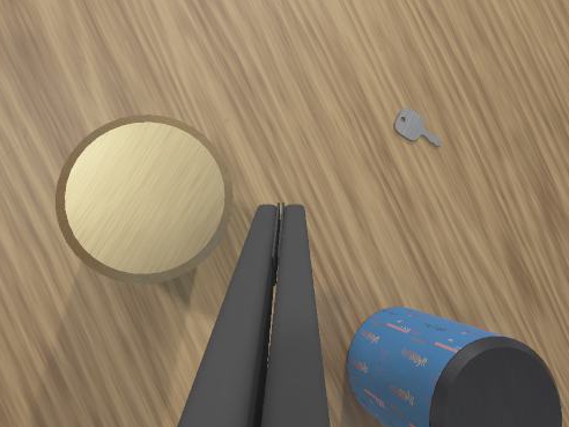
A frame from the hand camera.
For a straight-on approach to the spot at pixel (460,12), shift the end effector 13.3cm to the right and 1.5cm up.
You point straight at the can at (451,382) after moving 7.5cm to the right and 10.4cm down.
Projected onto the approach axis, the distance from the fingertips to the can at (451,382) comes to 1.9cm.
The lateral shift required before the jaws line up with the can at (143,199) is 5.4cm to the left.
